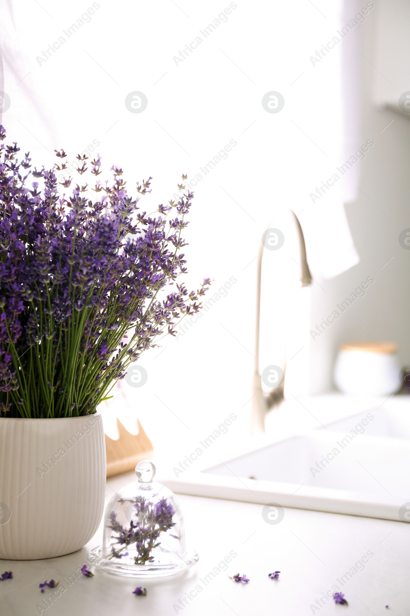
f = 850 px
Give your best guess for how wide the lavender sprig under glass dome at pixel x=142, y=528 is. 5.6 cm
The curved faucet — how long is it? 36.6 cm
Report the point-to-point distance between the glass cloche at pixel x=143, y=530 and the curved faucet at pixel x=257, y=387. 56.7 cm
Next: overall length of the glass cloche. 11.3 cm
